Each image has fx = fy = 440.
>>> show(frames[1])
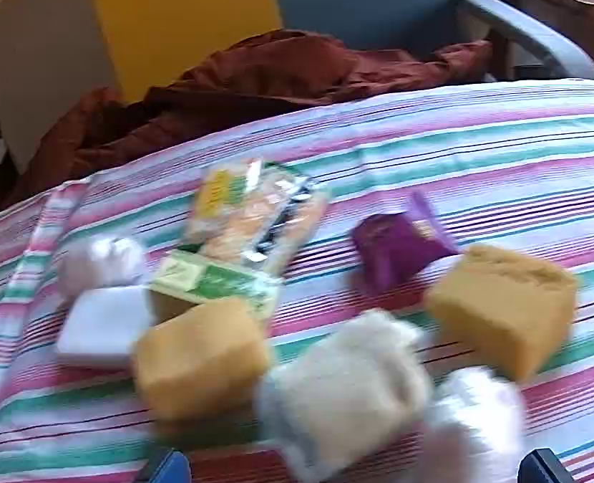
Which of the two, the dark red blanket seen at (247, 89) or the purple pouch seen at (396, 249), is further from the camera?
The dark red blanket.

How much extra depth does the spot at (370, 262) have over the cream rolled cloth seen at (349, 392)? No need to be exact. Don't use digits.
Eight centimetres.

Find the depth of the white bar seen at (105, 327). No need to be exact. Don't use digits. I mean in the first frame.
Twenty-six centimetres.

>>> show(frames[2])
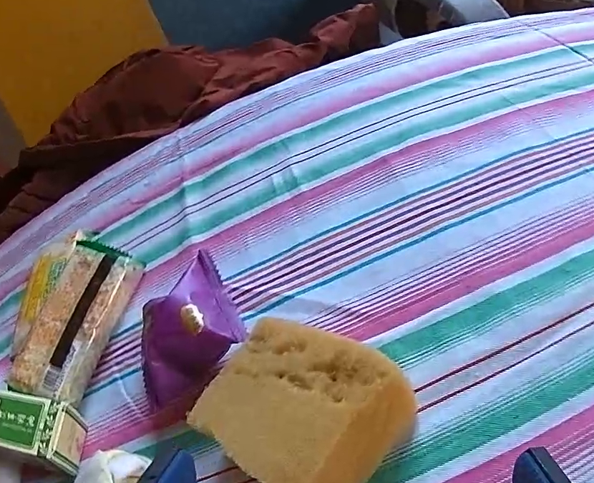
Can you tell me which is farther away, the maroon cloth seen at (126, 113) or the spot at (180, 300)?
The maroon cloth seen at (126, 113).

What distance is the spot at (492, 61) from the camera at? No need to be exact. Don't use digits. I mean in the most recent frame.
Thirty centimetres.

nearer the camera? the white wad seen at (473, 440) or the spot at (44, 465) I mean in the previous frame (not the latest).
The white wad seen at (473, 440).

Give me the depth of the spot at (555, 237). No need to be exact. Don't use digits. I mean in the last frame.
Eighteen centimetres.

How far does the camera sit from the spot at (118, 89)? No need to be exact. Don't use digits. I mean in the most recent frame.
Forty-seven centimetres.

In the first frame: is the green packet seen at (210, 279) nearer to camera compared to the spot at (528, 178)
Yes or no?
Yes.

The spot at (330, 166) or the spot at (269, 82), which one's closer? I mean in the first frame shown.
The spot at (330, 166).

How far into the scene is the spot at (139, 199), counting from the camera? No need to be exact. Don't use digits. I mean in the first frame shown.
Forty centimetres.

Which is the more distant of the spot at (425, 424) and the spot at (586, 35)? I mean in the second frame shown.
The spot at (586, 35).

